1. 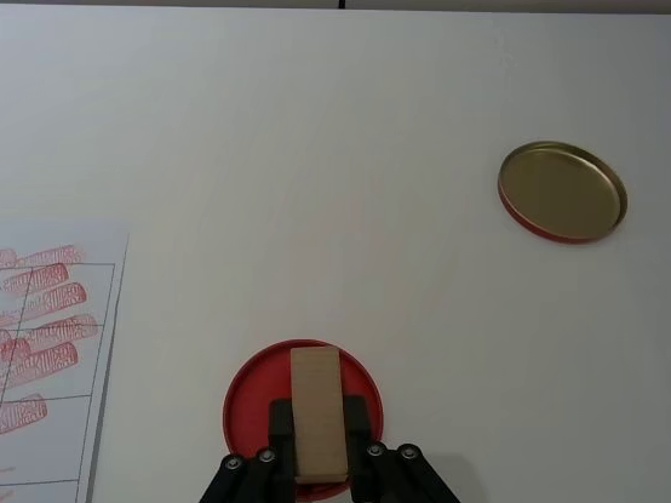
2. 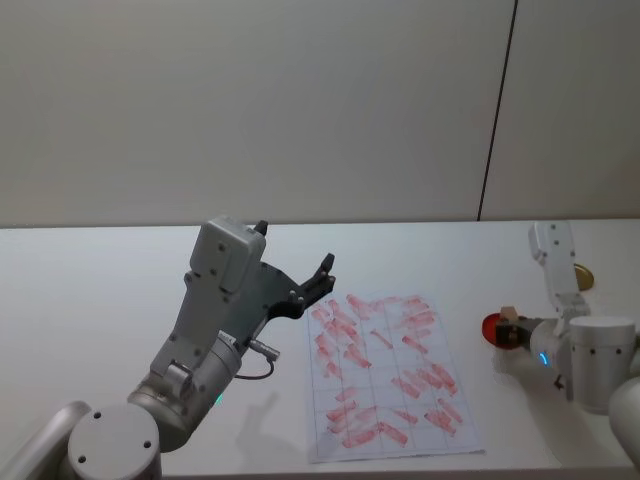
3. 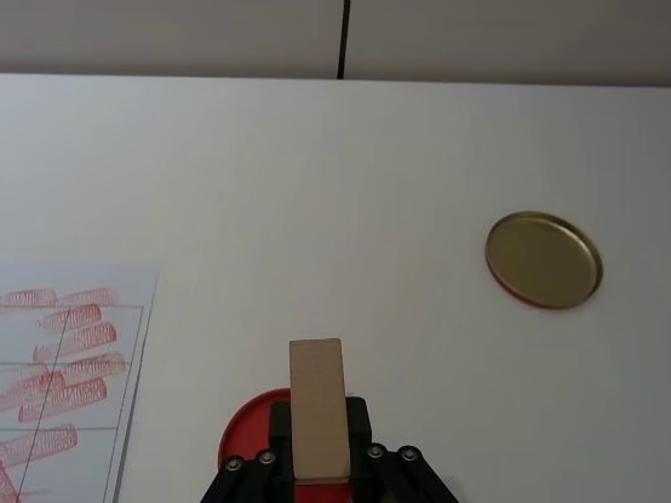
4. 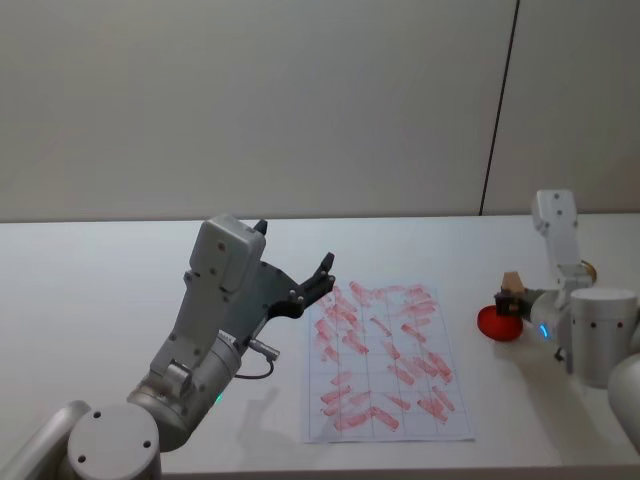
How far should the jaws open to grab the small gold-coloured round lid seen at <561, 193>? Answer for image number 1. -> For the small gold-coloured round lid seen at <561, 193>, the width is 6.7 cm.
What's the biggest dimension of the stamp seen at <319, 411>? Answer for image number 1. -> The length of the stamp seen at <319, 411> is about 4.5 cm.
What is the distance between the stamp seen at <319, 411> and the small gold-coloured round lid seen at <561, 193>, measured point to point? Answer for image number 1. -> The 3D distance between the stamp seen at <319, 411> and the small gold-coloured round lid seen at <561, 193> comes to 18.5 cm.
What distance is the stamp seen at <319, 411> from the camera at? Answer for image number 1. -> The distance between the camera and the stamp seen at <319, 411> comes out to 16.1 cm.
